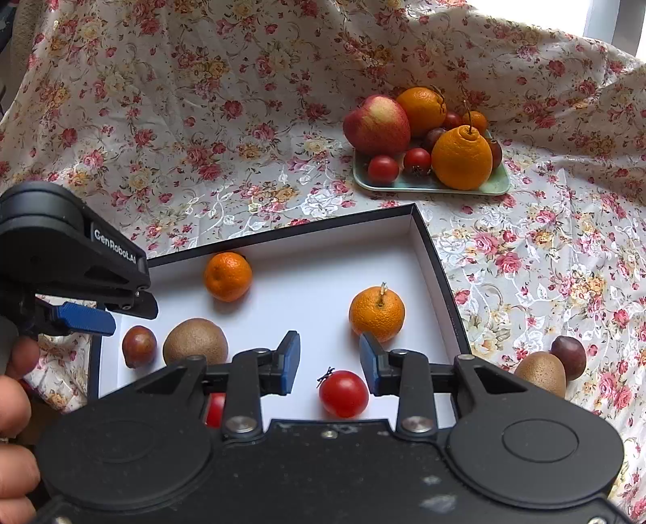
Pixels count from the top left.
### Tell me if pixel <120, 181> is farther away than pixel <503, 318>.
yes

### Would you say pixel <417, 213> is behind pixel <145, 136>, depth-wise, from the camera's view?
no

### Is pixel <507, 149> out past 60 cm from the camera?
no

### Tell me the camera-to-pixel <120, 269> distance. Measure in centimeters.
9.9 cm

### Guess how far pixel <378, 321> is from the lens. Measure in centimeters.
20.9 cm

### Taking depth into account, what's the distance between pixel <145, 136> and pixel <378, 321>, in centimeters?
35.1 cm

